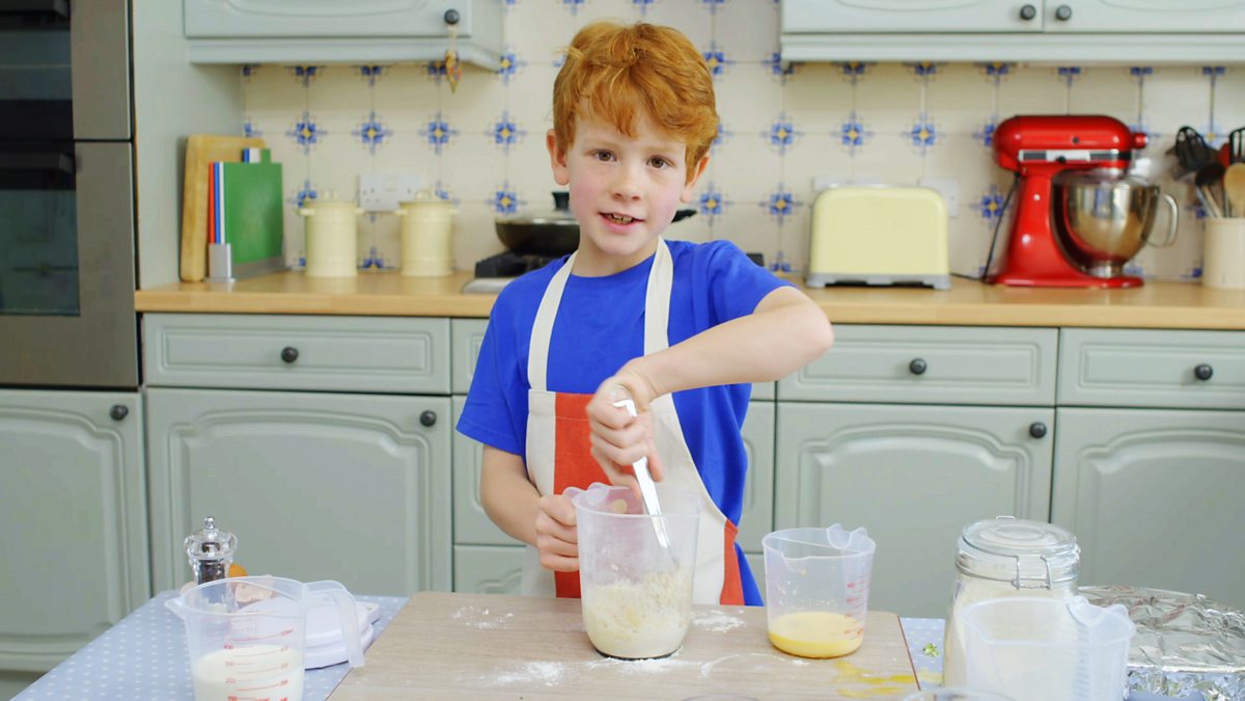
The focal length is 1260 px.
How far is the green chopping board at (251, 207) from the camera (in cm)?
263.9
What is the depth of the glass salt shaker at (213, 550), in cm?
97.2
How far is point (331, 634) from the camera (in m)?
0.942
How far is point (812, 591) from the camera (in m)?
0.906
